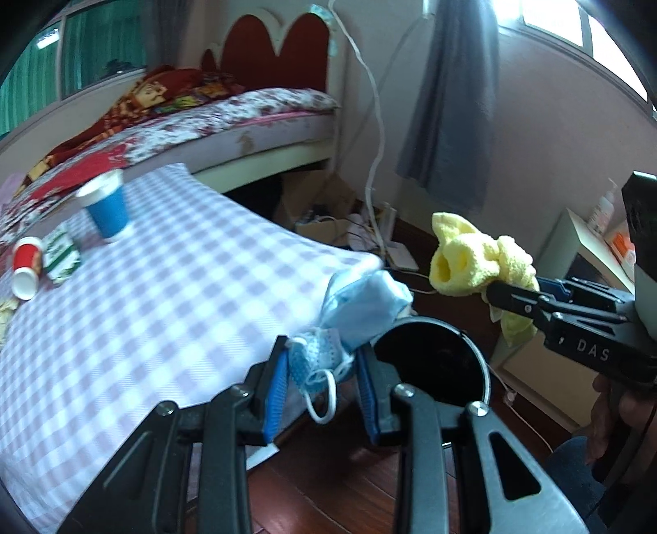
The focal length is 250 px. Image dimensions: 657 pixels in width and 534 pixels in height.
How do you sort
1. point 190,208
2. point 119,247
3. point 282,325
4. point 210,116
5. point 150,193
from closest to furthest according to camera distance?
point 282,325 < point 119,247 < point 190,208 < point 150,193 < point 210,116

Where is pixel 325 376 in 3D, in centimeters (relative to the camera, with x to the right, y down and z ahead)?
(0.2, 3.9, 9.6)

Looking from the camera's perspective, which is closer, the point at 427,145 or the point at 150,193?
the point at 150,193

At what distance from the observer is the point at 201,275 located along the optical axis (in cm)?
21.0

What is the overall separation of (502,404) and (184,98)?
72.90 inches

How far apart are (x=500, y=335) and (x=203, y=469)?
0.908m

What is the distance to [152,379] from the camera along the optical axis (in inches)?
5.41

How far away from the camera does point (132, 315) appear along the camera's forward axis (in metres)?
0.175

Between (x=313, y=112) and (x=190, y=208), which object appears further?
(x=313, y=112)

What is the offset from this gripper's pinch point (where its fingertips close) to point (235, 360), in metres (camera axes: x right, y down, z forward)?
(-0.057, 0.021, 0.029)

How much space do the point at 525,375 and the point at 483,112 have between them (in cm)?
69.8

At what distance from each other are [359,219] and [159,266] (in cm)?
93.8

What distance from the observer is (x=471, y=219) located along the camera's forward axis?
75.9cm

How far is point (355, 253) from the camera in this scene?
0.252 meters

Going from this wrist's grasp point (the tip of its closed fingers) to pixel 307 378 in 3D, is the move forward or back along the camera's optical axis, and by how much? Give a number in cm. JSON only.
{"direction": "back", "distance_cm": 3.5}

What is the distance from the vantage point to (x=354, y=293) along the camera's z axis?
103 mm

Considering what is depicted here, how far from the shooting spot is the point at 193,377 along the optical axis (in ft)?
0.473

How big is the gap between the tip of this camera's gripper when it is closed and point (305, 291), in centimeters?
7.6

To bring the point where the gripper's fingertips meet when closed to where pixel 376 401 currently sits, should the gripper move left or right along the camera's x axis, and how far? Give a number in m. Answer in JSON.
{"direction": "right", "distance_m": 0.018}

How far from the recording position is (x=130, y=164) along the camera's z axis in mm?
434

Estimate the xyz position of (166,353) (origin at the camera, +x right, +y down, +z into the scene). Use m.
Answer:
(-0.113, 0.053, 0.154)

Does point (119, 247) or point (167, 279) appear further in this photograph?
point (119, 247)

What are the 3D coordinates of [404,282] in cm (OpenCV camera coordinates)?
(28.9, 0.8, 82.8)

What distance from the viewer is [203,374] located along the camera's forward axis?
0.148 meters

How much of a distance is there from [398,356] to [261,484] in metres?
0.402

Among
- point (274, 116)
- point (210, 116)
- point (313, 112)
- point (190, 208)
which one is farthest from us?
point (313, 112)

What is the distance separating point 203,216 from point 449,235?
273 millimetres
